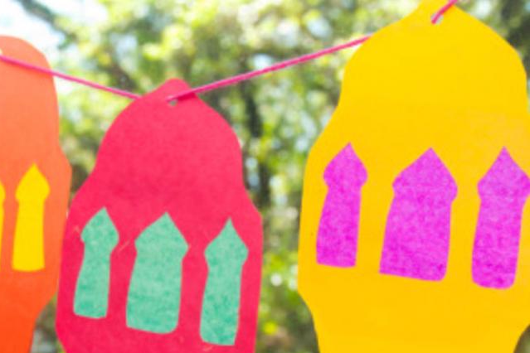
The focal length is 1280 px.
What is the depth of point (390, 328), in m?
0.61
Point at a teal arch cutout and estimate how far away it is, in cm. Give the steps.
Location: (223, 287)
Edges: (216, 344), (230, 221)
Apparent span = √((230 − 216)² + (344 − 221)²) = 124 px
Actual span ≈ 6.4 cm
Distance = focal length × actual span ÷ apparent span = 1280 × 6.4 ÷ 124 = 66.1 cm
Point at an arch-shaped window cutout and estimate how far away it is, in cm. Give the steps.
Location: (499, 223)
Edges: (491, 286), (508, 152)
Apparent span = √((508 − 491)² + (286 − 152)²) = 135 px
Actual span ≈ 6.4 cm
Distance = focal length × actual span ÷ apparent span = 1280 × 6.4 ÷ 135 = 60.7 cm
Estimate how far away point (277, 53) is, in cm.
76.0
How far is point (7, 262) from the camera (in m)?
0.72
